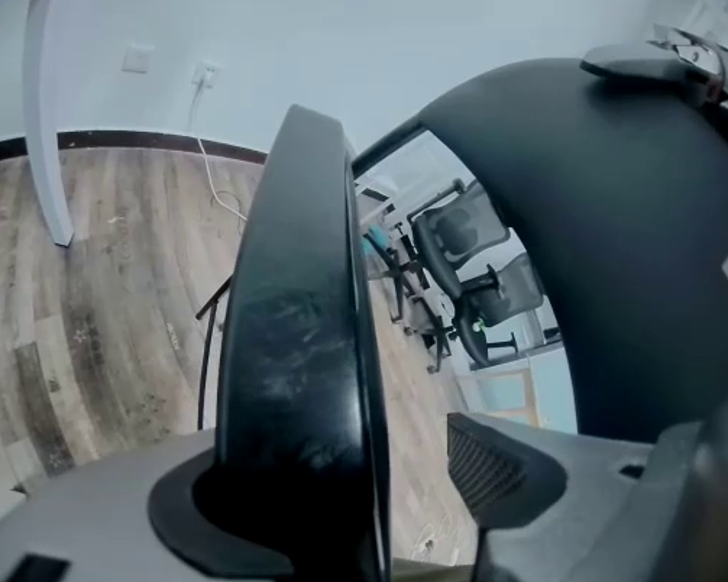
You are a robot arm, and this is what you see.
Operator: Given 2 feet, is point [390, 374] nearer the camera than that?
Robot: No
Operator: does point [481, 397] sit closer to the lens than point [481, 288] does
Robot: No
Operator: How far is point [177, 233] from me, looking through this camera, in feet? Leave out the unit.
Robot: 2.1
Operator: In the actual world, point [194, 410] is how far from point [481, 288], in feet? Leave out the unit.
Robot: 5.3
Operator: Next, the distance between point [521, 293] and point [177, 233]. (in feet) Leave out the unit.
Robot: 7.2
